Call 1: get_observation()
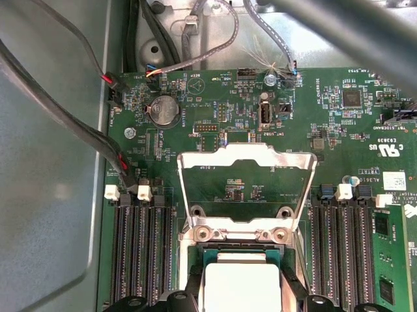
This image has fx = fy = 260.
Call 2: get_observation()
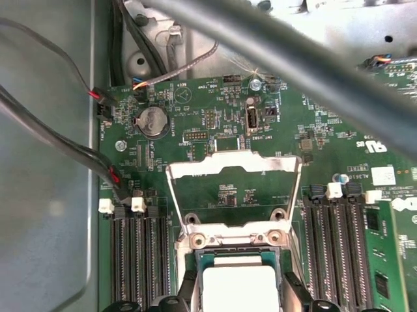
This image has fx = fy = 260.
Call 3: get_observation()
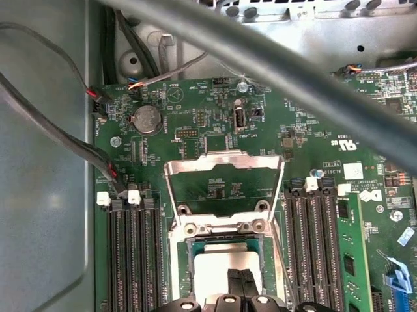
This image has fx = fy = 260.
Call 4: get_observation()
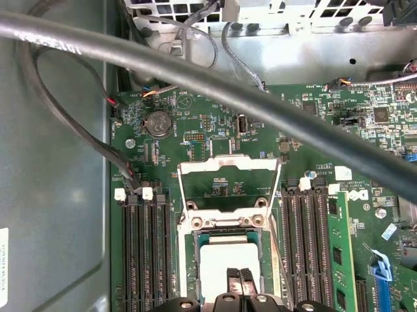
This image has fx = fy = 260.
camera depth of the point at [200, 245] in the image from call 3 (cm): 17.2
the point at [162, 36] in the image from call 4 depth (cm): 23.5
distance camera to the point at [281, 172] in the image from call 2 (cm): 16.4
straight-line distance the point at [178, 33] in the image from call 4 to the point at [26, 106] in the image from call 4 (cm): 15.2
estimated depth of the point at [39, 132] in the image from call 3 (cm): 13.1
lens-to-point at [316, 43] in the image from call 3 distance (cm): 20.8
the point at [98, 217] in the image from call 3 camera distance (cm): 17.8
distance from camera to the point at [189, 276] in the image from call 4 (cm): 19.5
